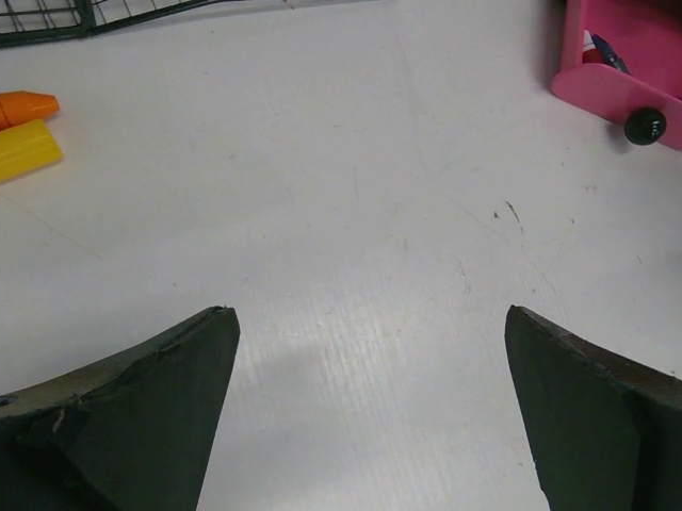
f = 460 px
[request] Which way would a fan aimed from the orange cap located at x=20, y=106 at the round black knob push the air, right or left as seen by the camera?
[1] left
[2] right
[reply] 2
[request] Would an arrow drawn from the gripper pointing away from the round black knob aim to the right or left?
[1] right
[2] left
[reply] 2
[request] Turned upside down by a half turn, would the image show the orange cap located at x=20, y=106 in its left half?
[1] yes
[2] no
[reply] 2
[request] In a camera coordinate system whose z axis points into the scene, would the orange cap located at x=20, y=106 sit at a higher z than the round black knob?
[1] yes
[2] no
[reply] 2
